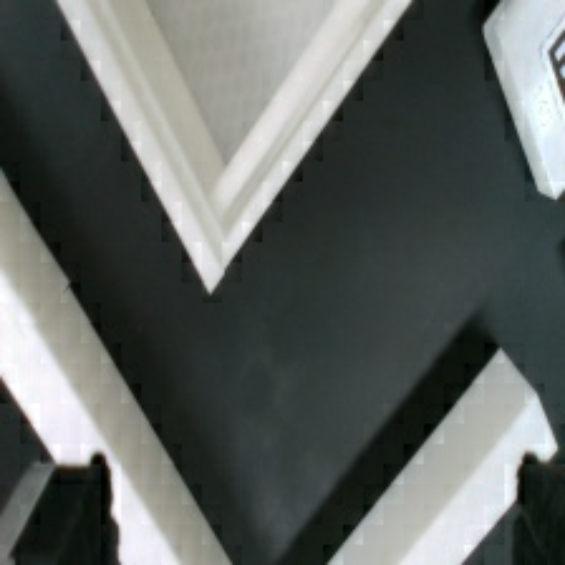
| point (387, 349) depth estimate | 0.200 metres. |
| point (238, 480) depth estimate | 0.208 metres. |
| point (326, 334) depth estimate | 0.198 metres. |
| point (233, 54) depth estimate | 0.174 metres. |
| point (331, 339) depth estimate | 0.198 metres. |
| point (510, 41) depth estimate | 0.170 metres. |
